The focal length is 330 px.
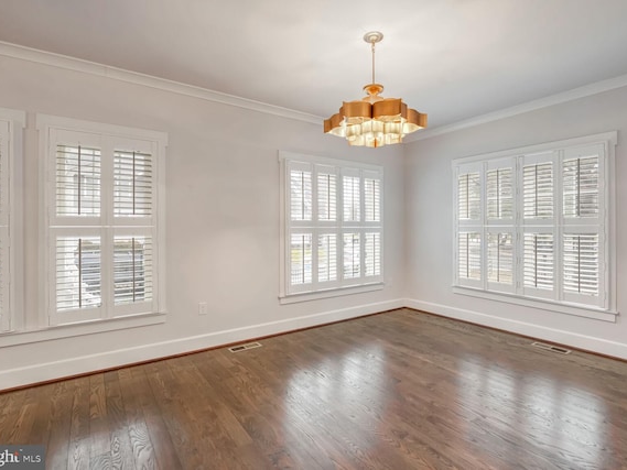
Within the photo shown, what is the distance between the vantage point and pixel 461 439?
2038mm

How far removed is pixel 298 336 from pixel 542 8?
3734 mm

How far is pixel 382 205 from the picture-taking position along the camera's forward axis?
202 inches

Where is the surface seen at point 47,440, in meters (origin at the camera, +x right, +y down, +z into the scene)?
(-1.62, 1.26, 2.09)

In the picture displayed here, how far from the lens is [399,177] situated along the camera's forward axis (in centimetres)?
535

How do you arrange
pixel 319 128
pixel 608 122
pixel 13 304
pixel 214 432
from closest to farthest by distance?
1. pixel 214 432
2. pixel 13 304
3. pixel 608 122
4. pixel 319 128

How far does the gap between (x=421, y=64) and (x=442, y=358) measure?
281cm

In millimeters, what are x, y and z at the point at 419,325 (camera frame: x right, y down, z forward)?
(1426, 1214, 4469)

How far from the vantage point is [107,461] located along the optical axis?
1.91m

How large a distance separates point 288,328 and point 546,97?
403cm

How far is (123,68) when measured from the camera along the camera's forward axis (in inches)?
123

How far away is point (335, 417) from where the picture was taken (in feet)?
7.55

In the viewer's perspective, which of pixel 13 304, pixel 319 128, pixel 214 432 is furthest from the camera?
pixel 319 128

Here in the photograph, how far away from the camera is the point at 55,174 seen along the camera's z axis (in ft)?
9.46

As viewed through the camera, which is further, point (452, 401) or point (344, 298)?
point (344, 298)

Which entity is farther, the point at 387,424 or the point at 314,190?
the point at 314,190

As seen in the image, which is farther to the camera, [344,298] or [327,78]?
[344,298]

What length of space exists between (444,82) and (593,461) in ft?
10.5

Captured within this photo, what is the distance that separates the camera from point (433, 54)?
280cm

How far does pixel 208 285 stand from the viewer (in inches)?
144

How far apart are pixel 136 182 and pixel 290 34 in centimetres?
194

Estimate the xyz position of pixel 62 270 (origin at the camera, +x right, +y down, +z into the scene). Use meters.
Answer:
(-2.13, 0.30, 2.90)

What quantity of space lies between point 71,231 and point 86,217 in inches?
6.6
